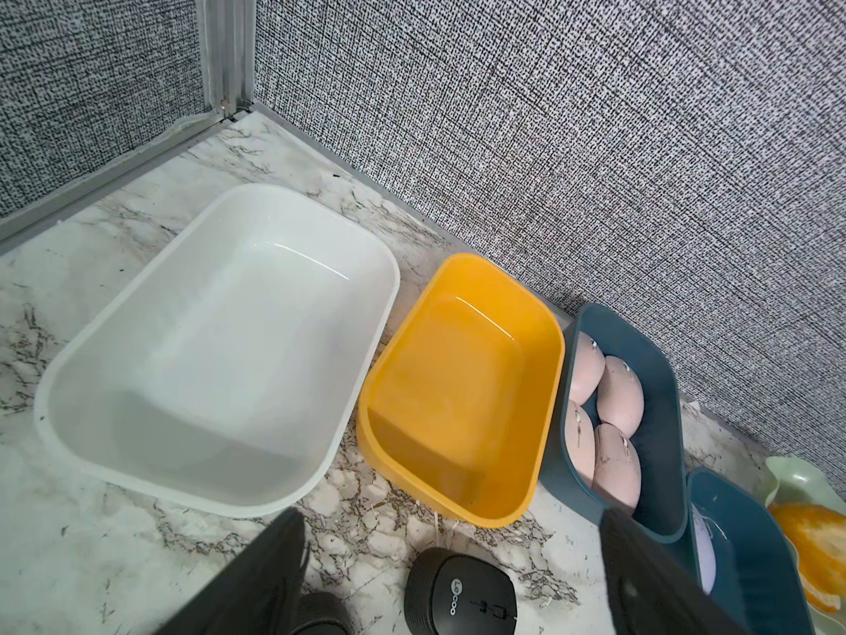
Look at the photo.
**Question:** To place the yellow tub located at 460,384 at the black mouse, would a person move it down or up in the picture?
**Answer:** down

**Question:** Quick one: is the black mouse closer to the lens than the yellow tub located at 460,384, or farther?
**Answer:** closer

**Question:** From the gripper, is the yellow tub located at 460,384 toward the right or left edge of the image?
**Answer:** right

